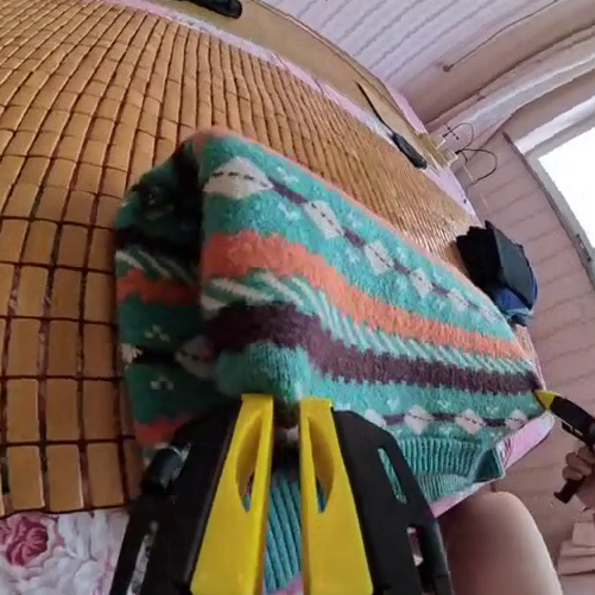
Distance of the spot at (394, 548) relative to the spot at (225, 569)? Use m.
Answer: 0.038
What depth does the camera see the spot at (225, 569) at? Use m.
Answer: 0.051
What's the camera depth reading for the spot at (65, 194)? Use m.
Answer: 0.207
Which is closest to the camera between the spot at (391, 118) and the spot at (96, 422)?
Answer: spot at (96, 422)
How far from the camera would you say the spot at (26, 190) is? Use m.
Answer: 0.189
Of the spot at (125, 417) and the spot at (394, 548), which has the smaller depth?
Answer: spot at (394, 548)
